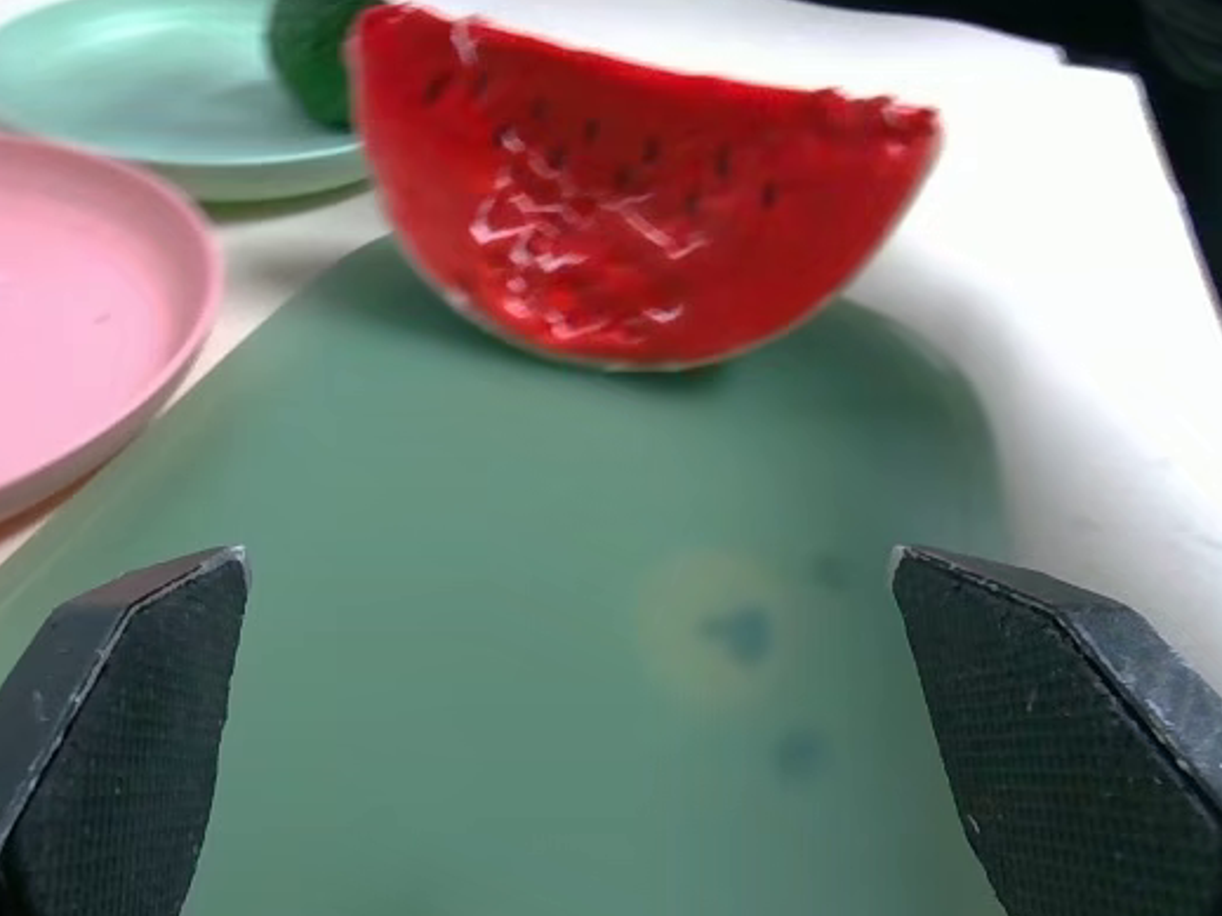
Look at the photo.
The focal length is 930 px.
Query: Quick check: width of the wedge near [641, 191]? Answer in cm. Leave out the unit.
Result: 7.8
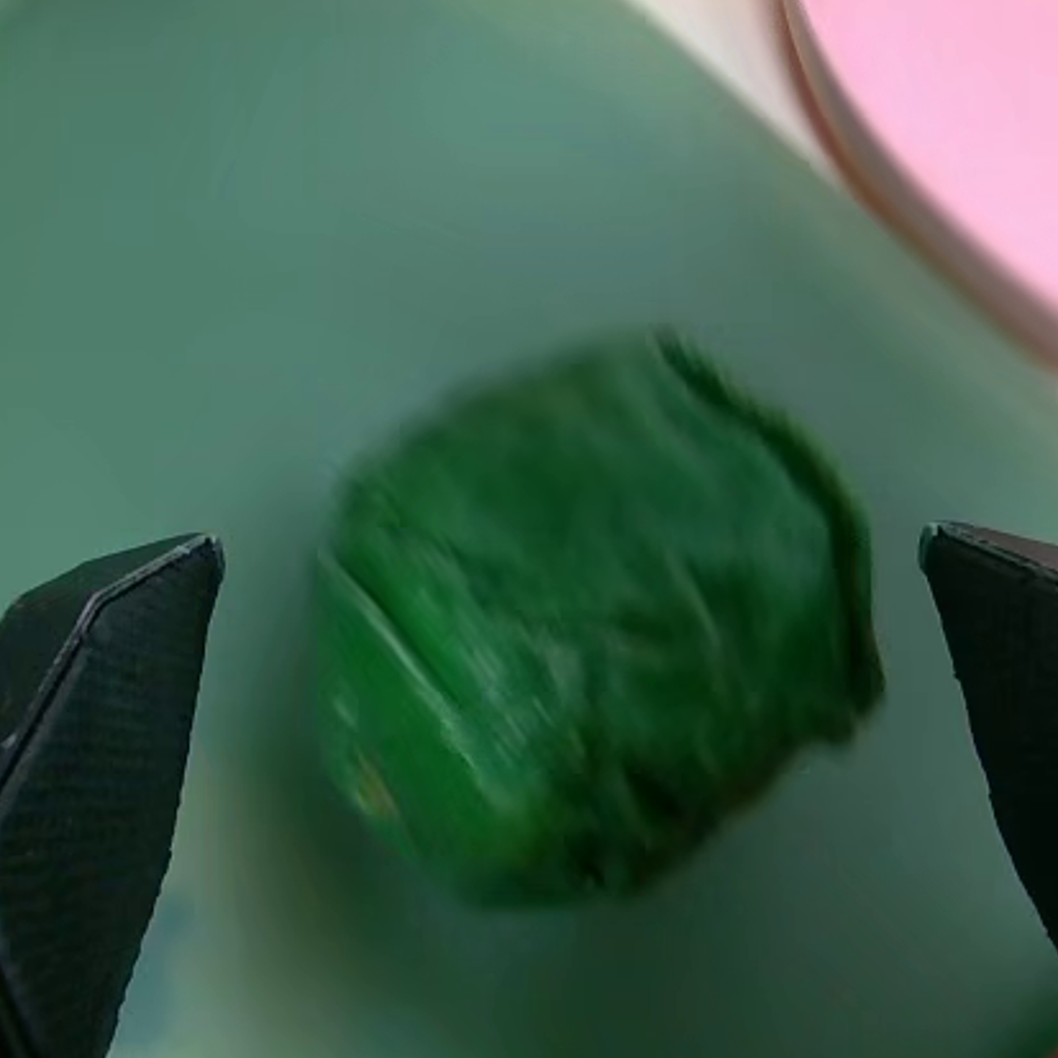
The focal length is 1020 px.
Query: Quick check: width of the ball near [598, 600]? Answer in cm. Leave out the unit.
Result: 5.9
